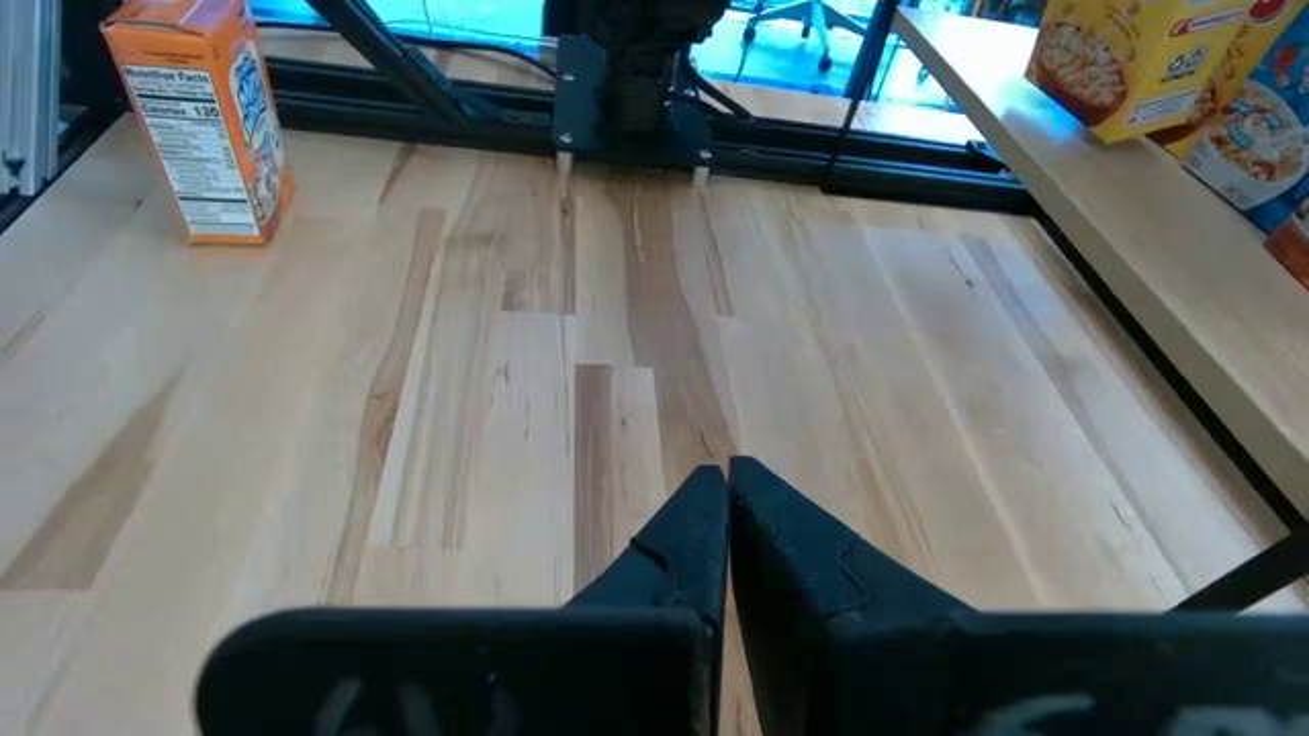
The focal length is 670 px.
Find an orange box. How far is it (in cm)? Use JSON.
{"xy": [185, 41], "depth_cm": 30.8}
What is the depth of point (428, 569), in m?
0.278
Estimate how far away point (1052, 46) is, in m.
0.360
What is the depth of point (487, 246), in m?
0.432
